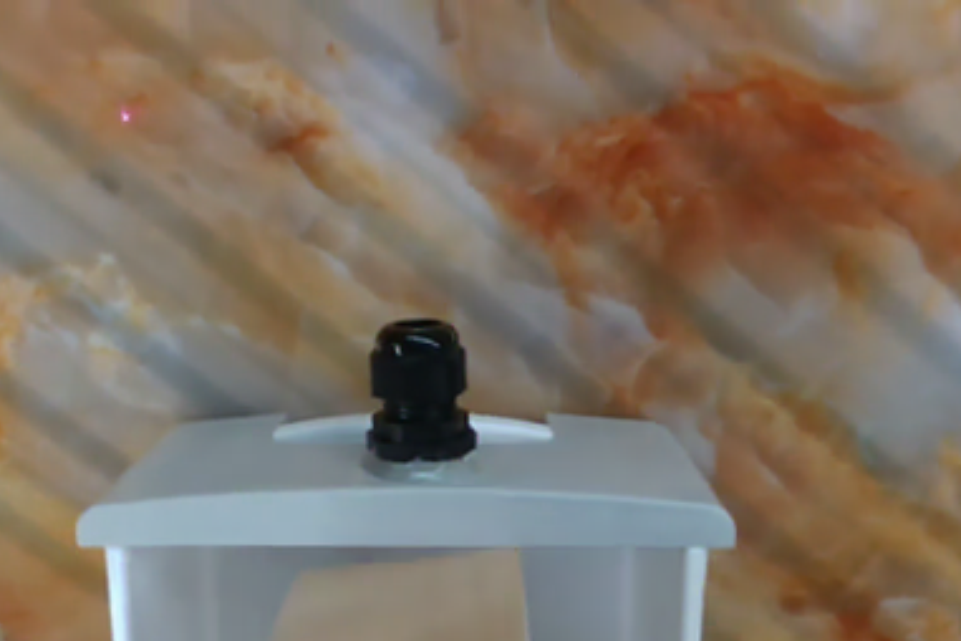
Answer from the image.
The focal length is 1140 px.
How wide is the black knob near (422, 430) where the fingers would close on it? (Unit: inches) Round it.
1 inch

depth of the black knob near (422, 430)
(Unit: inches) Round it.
12 inches

